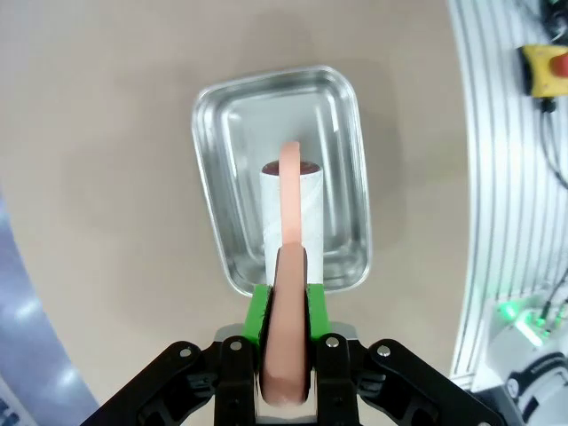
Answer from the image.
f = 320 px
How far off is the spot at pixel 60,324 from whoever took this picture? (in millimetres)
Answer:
The depth is 397 millimetres.
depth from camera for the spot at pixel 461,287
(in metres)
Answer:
Its depth is about 0.324 metres.
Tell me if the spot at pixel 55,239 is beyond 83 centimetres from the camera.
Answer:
Nope
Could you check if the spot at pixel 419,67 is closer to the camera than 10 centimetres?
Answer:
Nope
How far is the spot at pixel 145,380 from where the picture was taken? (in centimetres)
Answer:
Looks like 8.6 centimetres.
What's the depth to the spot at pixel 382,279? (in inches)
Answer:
I'd estimate 12.9 inches.
